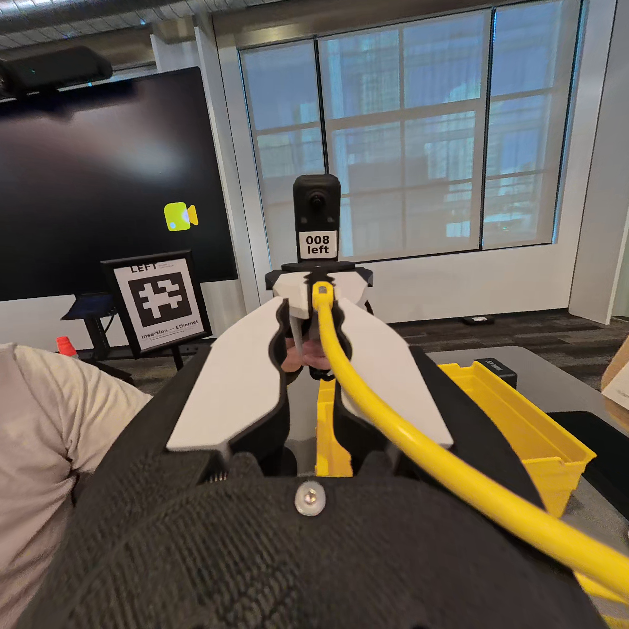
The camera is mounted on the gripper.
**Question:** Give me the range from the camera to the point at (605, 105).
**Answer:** Its depth is about 2304 mm.

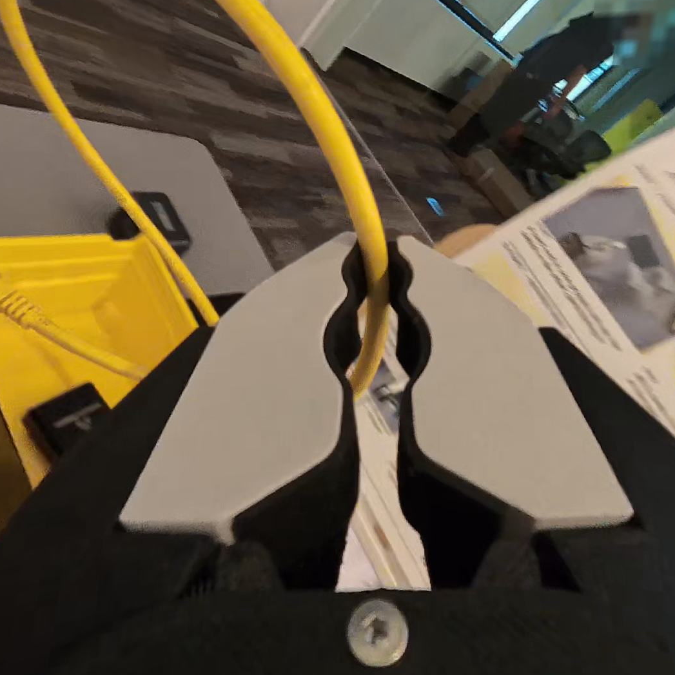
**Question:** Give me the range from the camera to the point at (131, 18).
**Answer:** Its depth is about 2214 mm.

